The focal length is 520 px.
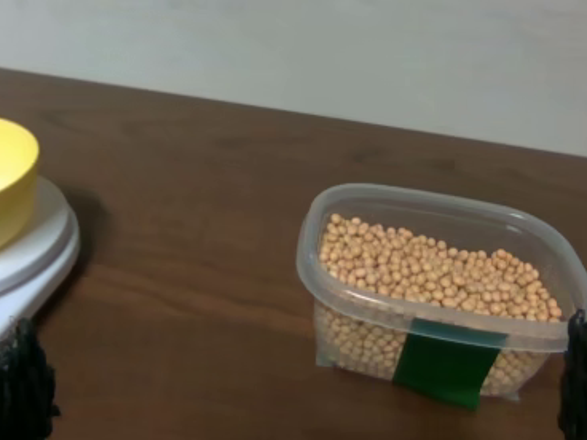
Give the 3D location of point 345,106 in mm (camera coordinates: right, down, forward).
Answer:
(60, -132, 592)

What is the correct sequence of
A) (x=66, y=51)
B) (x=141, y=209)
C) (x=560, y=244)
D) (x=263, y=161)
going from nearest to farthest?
1. (x=560, y=244)
2. (x=141, y=209)
3. (x=263, y=161)
4. (x=66, y=51)

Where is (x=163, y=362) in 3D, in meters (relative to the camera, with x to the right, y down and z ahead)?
(-0.073, 0.080, 0.298)

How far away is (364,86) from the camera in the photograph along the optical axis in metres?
0.577

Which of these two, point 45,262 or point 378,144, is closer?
point 45,262

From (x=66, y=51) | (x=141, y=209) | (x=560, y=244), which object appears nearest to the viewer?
(x=560, y=244)

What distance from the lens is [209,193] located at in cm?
44.3

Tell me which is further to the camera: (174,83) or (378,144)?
(174,83)

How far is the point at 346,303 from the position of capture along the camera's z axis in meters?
0.252

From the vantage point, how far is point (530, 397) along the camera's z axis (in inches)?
11.62

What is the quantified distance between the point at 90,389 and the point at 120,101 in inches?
15.34

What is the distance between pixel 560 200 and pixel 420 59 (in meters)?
0.205

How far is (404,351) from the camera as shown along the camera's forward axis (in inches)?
10.47

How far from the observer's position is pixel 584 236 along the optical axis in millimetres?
433

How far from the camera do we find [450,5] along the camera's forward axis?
518mm

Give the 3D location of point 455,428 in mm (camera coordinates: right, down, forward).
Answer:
(85, 109, 277)

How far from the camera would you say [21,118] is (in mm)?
532

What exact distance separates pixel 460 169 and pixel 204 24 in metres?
0.315

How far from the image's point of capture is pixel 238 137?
53.5 centimetres

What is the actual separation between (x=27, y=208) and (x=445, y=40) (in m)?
0.436

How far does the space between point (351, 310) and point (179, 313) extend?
0.127 meters

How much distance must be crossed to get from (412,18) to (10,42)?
1.536 ft

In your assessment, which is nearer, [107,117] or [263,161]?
[263,161]
